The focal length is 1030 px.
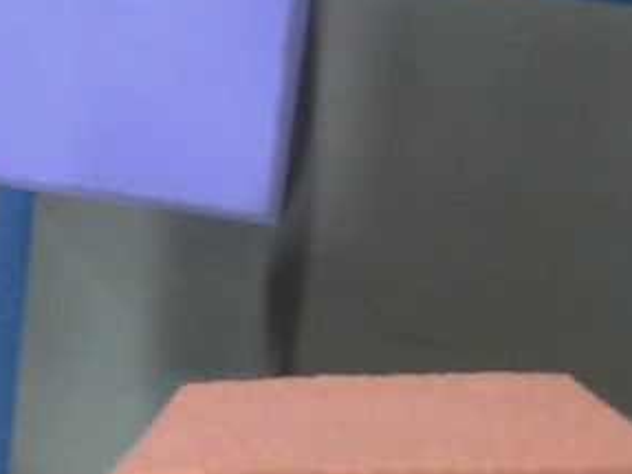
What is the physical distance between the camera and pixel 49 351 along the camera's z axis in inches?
9.34

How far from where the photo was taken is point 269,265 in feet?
0.778

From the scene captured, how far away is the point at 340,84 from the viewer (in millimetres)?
238

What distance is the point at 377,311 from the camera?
0.777ft

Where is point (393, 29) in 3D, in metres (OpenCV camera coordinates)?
(0.017, -0.046, 0.238)

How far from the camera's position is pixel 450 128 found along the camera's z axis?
0.238 m

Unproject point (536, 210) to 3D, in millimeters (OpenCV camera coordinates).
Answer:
(50, -6, 237)

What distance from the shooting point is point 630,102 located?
0.237 metres

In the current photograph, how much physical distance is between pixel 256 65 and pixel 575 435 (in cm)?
8.8

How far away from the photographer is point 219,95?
17.5cm

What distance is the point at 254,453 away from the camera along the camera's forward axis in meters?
0.106

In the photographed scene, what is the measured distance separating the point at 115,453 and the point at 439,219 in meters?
0.092

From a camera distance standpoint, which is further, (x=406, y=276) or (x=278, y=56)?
(x=406, y=276)

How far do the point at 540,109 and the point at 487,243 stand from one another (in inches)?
1.28

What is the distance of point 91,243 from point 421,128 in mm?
80

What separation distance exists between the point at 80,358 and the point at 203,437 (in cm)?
13.1

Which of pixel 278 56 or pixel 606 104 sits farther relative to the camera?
pixel 606 104

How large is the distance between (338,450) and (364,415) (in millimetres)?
15

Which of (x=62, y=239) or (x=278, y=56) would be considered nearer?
(x=278, y=56)

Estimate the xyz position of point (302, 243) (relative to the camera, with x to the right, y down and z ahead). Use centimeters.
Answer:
(-0.3, 0.2, 23.7)

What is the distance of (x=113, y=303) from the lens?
23.7 cm
